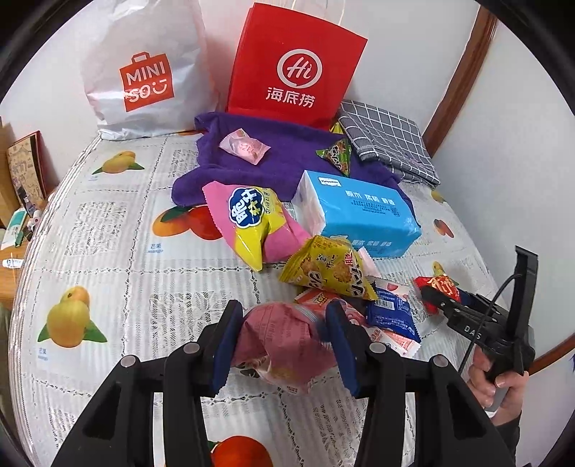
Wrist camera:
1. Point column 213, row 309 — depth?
0.18 m
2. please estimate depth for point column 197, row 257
0.21 m
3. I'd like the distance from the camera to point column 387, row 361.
0.06 m
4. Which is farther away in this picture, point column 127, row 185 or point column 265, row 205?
Point column 127, row 185
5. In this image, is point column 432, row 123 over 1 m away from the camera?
No
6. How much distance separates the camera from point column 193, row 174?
0.23 m
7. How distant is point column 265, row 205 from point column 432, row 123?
0.79 m
